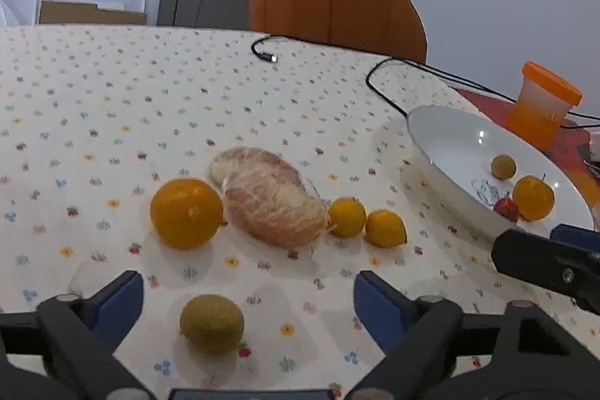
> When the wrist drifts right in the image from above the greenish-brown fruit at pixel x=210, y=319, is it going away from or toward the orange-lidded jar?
toward
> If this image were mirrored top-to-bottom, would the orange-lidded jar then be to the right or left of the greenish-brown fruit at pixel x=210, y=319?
right
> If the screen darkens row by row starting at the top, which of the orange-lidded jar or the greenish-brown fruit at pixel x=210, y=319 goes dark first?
the orange-lidded jar
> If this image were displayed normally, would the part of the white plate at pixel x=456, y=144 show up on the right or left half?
right
